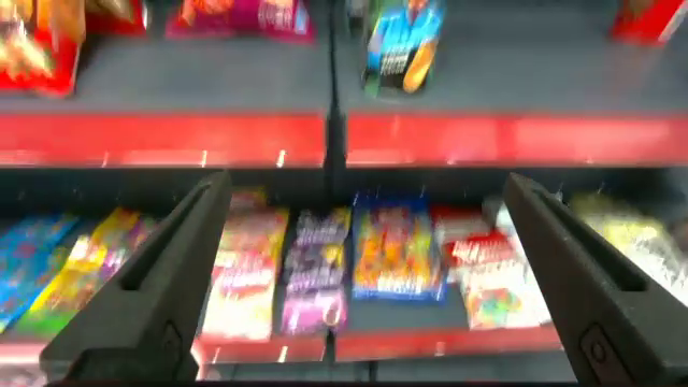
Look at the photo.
Looking at this photo, what's the depth of point x=76, y=135? Answer in a sentence.
=> I'd estimate 0.277 meters.
Estimate the distance from the camera to point x=592, y=364. Answer in a sentence.
=> That's 0.082 meters.
What is the true 3D distance from point x=76, y=135 to point x=80, y=177? Answer in a sentence.
=> It's about 0.504 meters.
Need depth of point x=493, y=342 from the camera. Answer in a sentence.
=> I'd say 0.601 meters.
Of point x=80, y=177 and point x=490, y=53, is the latter farther from the camera? True or false?
=> False
Where along the depth axis is point x=345, y=22, counting from the camera? Answer in a sentence.
=> Point x=345, y=22 sits about 0.428 meters away.
